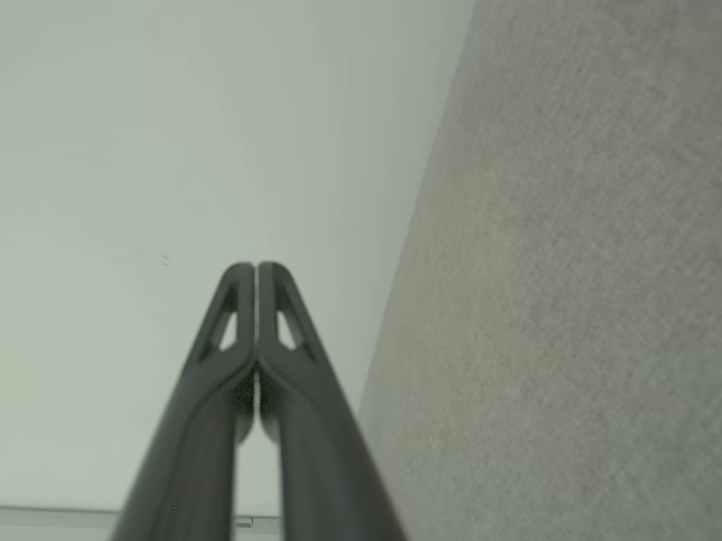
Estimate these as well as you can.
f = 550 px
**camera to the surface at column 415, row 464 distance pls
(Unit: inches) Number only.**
15.1

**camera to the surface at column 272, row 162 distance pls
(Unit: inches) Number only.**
24.7

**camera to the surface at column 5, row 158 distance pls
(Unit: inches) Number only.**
21.6

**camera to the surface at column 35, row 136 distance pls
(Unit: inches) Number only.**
21.5

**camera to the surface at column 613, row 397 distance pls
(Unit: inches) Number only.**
8.1

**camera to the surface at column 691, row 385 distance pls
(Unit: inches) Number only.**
7.0

